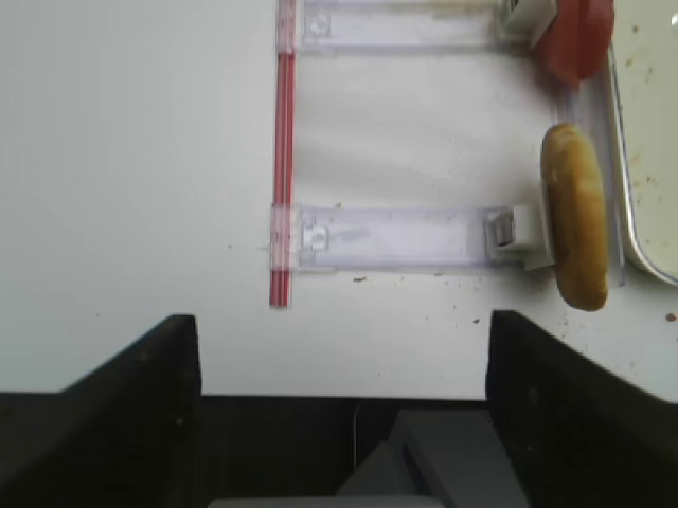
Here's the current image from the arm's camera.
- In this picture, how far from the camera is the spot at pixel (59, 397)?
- 8.2cm.
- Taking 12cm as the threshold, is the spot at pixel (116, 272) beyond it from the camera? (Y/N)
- Y.
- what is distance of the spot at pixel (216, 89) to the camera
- 31.4cm.
